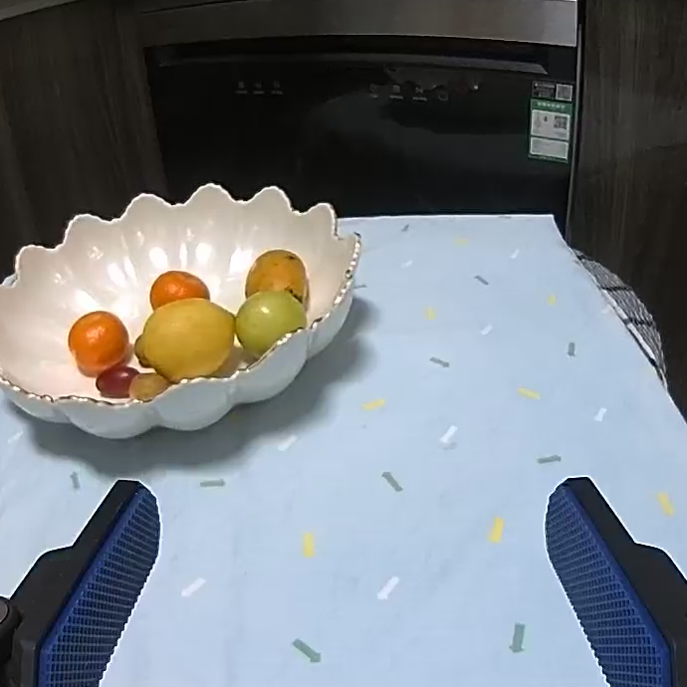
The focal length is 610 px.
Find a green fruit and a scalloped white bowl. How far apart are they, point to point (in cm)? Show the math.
Green fruit: pixel (268, 315), depth ≈ 39.8 cm
Scalloped white bowl: pixel (107, 261), depth ≈ 49.5 cm
Gap across the image ≈ 16.2 cm
Depth gap = 49.5 - 39.8 = 9.7 cm
Distance = sqrt(gap across the image^2 + depth gap^2) = sqrt(16.2^2 + 9.7^2) = 18.9 cm
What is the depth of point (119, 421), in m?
0.32
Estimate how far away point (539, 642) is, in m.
0.24
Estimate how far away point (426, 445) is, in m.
0.35
